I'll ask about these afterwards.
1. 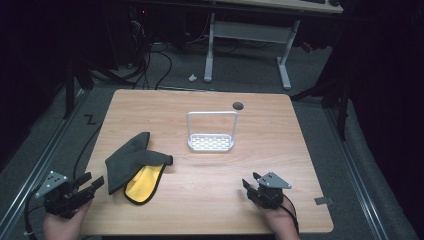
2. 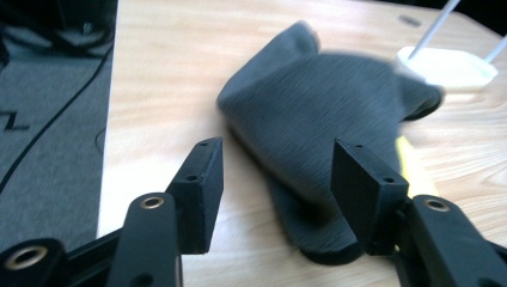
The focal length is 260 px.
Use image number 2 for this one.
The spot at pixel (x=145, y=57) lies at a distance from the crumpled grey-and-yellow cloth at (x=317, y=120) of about 20.4 centimetres.
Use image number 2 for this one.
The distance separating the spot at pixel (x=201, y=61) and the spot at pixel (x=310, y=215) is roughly 20.3 centimetres.
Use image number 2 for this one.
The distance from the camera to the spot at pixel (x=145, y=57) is 27.1 centimetres.
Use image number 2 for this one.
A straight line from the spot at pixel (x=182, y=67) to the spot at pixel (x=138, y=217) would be 23.7 centimetres long.
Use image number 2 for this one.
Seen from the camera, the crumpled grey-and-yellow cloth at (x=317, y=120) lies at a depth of 16.1 centimetres.
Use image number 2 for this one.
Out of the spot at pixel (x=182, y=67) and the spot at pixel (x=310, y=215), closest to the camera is the spot at pixel (x=310, y=215).
